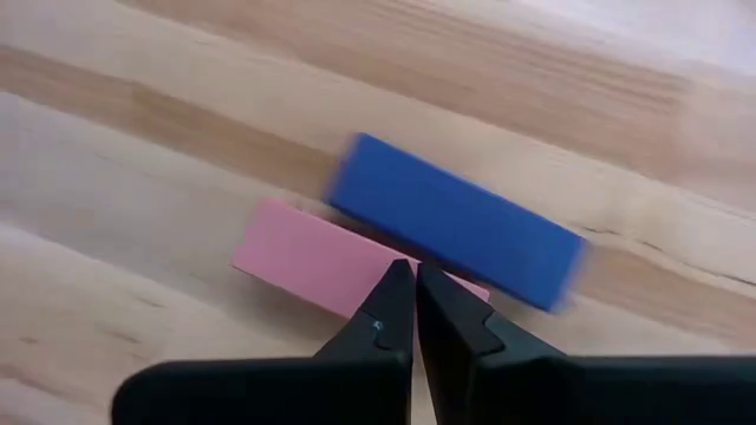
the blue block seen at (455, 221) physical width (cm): 2.3
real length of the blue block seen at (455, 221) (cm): 6.9
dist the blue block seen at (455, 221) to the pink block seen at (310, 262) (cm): 4.1
